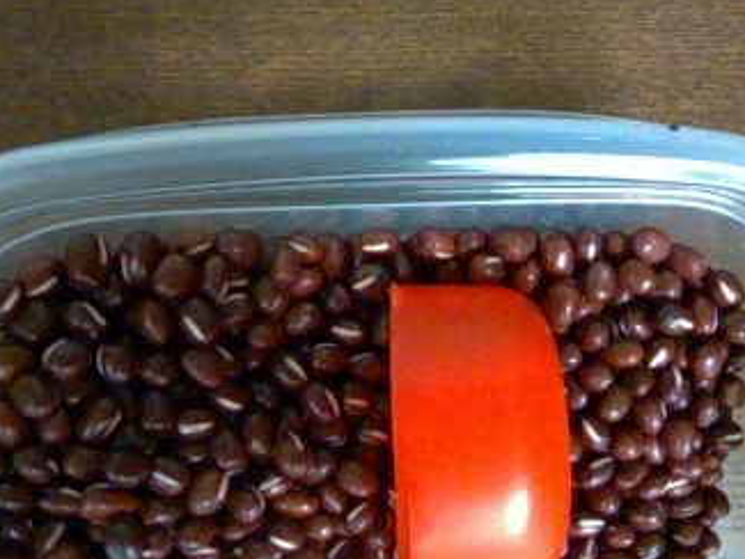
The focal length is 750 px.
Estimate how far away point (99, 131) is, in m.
0.164
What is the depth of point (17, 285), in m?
0.110
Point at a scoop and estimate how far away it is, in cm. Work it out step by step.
Position in the image: (477, 406)
Opposite edges: (395, 448), (567, 440)
Size in the image = √((567 - 395)² + (448 - 440)²) = 172 px
Physical size ≈ 2.8 cm
Distance = focal length · physical size / size in the image = 750 · 2.8 / 172 = 12.2 cm
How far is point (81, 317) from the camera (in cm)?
11.2
